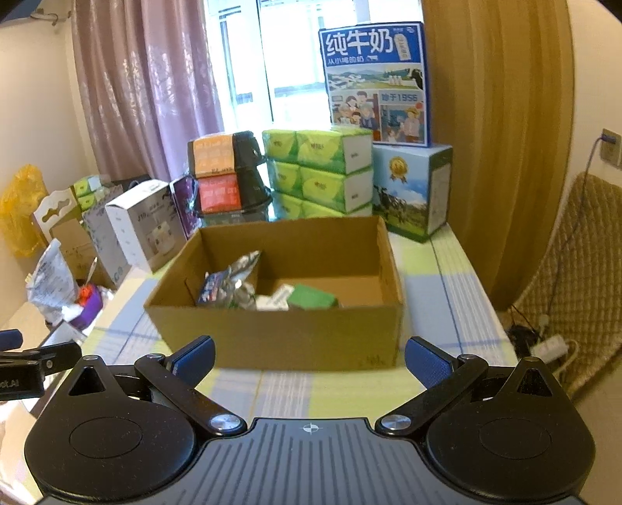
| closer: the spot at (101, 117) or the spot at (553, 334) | spot at (553, 334) |
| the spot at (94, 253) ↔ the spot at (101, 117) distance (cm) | 104 |
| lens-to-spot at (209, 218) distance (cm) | 67 |
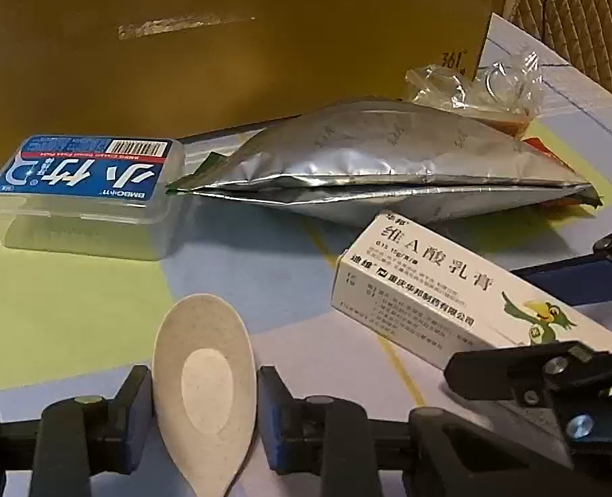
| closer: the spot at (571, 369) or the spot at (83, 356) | spot at (571, 369) |
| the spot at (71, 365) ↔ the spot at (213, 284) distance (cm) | 7 |
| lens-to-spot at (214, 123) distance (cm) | 27 |
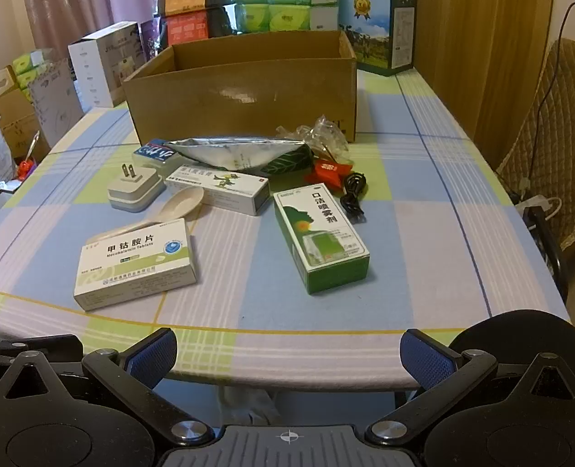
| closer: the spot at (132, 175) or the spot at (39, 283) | spot at (39, 283) |
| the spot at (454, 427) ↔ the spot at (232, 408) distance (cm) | 61 |
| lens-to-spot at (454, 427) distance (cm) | 5 |
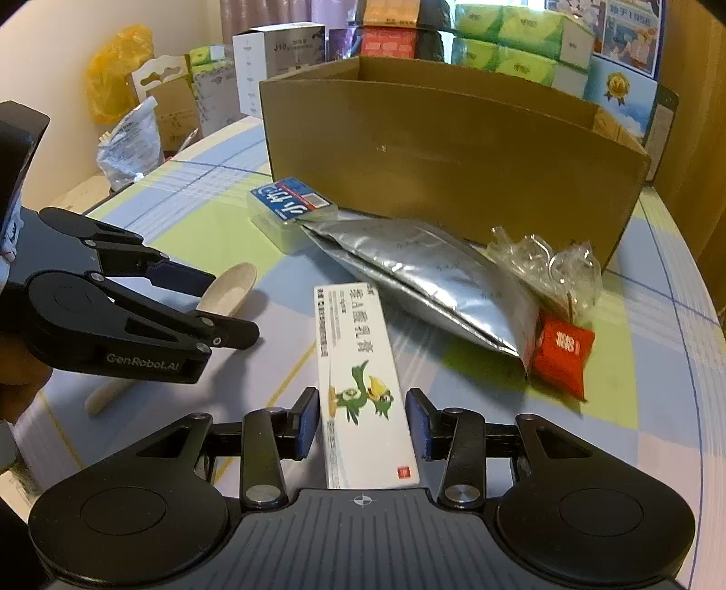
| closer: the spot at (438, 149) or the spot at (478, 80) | spot at (438, 149) |
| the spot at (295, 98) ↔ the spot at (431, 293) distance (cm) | 21 |
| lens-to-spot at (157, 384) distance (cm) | 19 |
